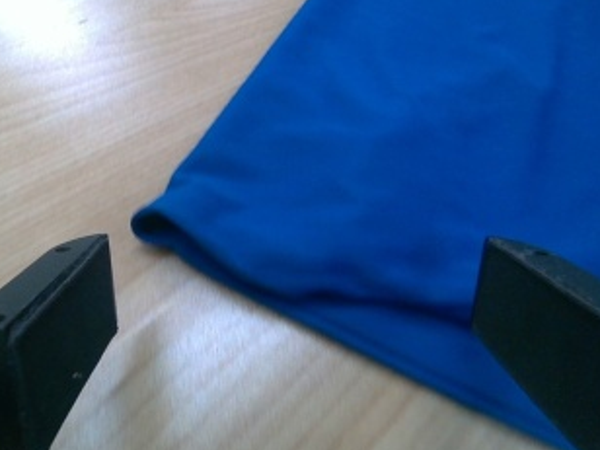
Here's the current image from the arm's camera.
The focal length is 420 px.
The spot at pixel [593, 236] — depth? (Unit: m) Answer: 0.145
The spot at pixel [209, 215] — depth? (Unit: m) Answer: 0.125
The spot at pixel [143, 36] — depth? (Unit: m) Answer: 0.178
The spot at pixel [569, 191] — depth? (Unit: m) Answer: 0.153
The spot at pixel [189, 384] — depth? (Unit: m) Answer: 0.108
